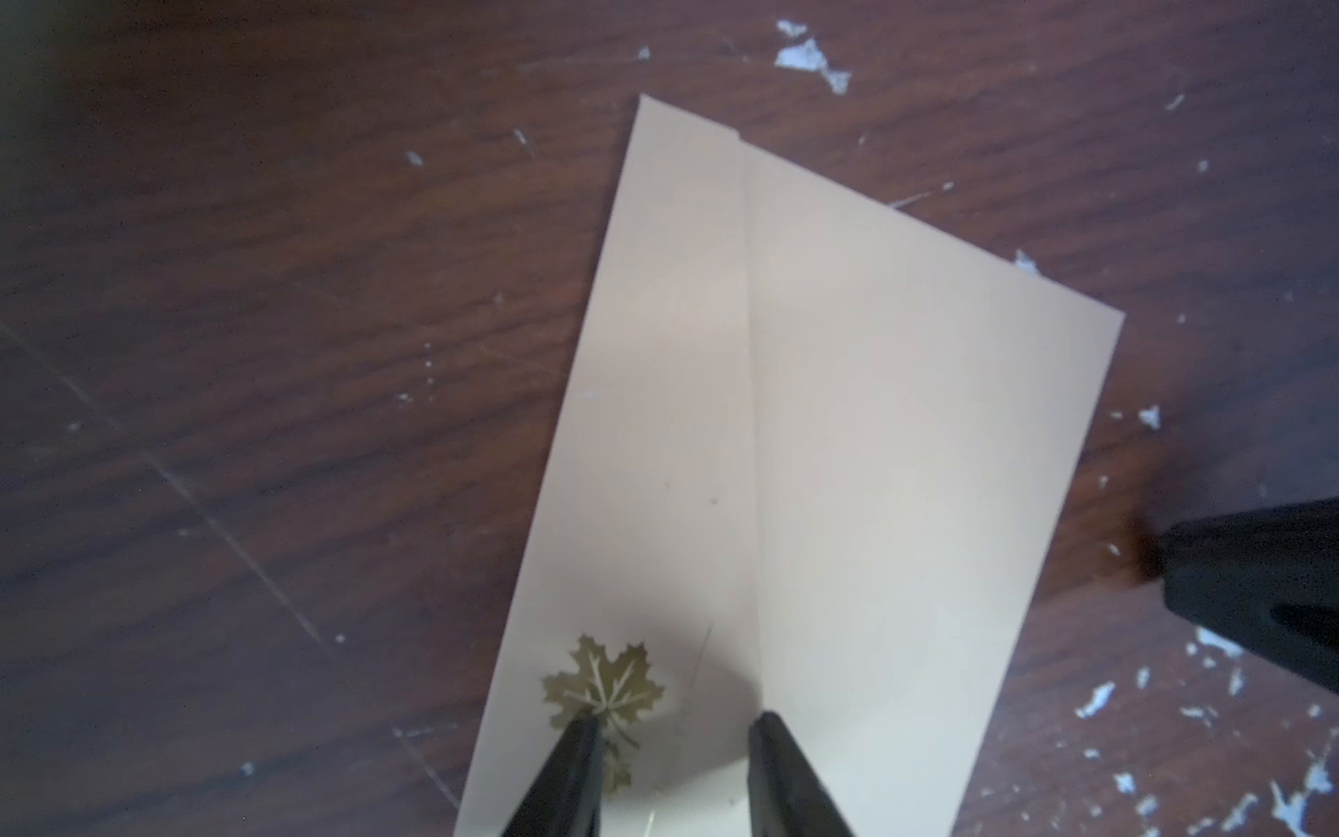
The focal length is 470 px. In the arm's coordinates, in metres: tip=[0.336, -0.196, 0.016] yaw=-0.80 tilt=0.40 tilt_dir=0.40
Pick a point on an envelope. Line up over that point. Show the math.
Envelope: pixel (833, 435)
Where the gripper would land: (669, 697)
Gap right in the picture ≈ 0.034 m
Gap up in the picture ≈ 0.049 m
Picture right, in the arm's axes = (cos(yaw), sin(yaw)) = (cos(-0.80), sin(-0.80)) = (0.697, -0.717)
Picture up, in the arm's axes = (-sin(yaw), cos(yaw)) = (0.717, 0.697)
Move = gap right × picture right + gap up × picture up = 0.034 × (0.697, -0.717) + 0.049 × (0.717, 0.697) = (0.059, 0.010) m
Goal = tip + move = (0.336, -0.196) + (0.059, 0.010) = (0.395, -0.186) m
Length of the move = √(0.059² + 0.010²) = 0.060 m
Lined up before the move (within 0.02 m)? 0.060 ≥ 0.02, so no
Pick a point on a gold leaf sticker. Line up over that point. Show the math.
Gold leaf sticker: pixel (605, 688)
Where the gripper would land: (669, 697)
Gap right in the picture ≈ -0.012 m
Gap up in the picture ≈ 0.005 m
Picture right, in the arm's axes = (cos(yaw), sin(yaw)) = (cos(-0.80), sin(-0.80)) = (0.697, -0.717)
Picture up, in the arm's axes = (-sin(yaw), cos(yaw)) = (0.717, 0.697)
Move = gap right × picture right + gap up × picture up = -0.012 × (0.697, -0.717) + 0.005 × (0.717, 0.697) = (-0.005, 0.012) m
Goal = tip + move = (0.336, -0.196) + (-0.005, 0.012) = (0.331, -0.184) m
Length of the move = √((-0.005)² + 0.012²) = 0.013 m
Lined up before the move (within 0.02 m)? 0.013 < 0.02, so yes
